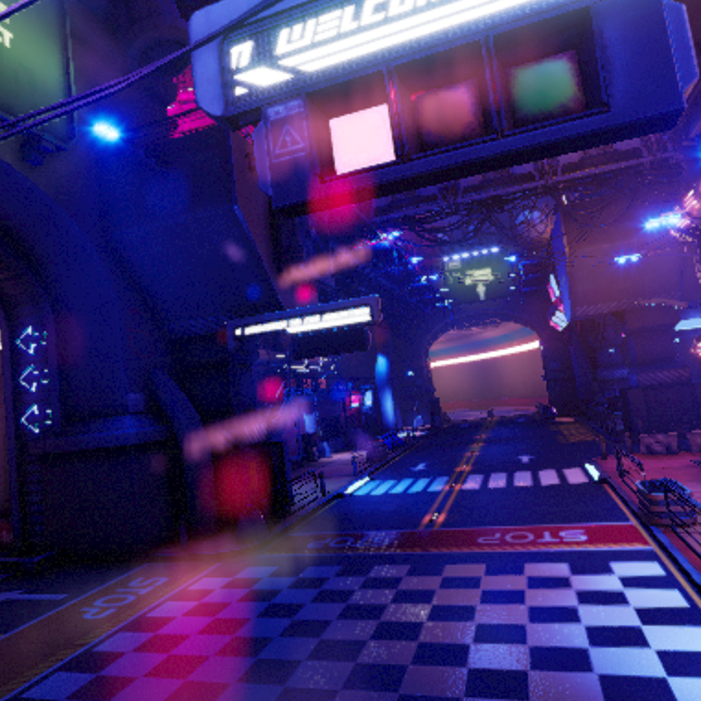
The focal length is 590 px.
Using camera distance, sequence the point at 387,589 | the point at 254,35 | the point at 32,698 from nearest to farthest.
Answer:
the point at 254,35 < the point at 32,698 < the point at 387,589

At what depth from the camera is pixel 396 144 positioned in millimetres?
3736

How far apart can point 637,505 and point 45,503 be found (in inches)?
753

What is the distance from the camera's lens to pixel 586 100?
145 inches

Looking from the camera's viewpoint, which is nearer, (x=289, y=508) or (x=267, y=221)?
(x=267, y=221)

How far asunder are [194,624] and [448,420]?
196 feet

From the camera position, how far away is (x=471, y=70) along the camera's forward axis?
381 centimetres

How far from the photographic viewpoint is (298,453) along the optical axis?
40.0 m

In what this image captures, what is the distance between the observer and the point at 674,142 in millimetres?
22240

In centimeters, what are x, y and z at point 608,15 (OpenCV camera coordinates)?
(147, -195, 355)

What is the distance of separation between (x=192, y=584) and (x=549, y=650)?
30.2ft

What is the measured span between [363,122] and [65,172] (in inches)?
675

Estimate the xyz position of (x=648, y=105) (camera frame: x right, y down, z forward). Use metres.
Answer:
(1.65, -1.39, 3.48)

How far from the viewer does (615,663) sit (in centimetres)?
946

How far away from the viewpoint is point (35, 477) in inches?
790

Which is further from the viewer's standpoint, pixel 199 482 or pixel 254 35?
pixel 199 482

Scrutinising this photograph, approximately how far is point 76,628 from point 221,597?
331cm

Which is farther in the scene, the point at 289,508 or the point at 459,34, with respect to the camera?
the point at 289,508

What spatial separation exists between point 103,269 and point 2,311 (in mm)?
4734

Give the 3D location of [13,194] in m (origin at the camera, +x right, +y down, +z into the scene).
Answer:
(-10.28, -4.76, 16.78)

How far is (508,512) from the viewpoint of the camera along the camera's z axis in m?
20.4

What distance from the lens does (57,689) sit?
989cm

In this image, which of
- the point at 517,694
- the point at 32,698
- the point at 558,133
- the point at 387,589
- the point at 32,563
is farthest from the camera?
the point at 32,563
